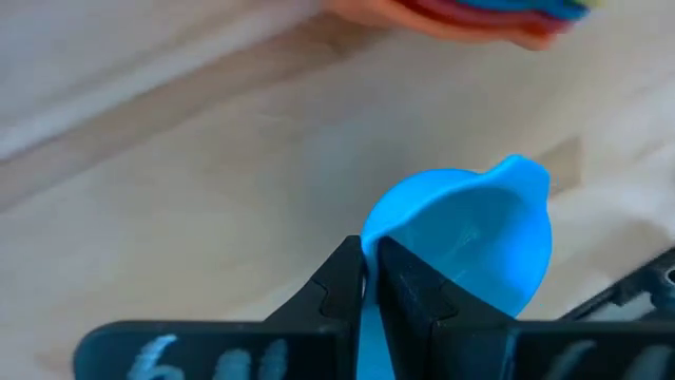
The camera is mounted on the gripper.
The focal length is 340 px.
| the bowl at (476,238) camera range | 12.9cm |
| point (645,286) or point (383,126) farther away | point (645,286) |
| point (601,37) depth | 14.6cm |
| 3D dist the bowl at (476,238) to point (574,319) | 16.6cm |
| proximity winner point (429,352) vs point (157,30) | point (429,352) |
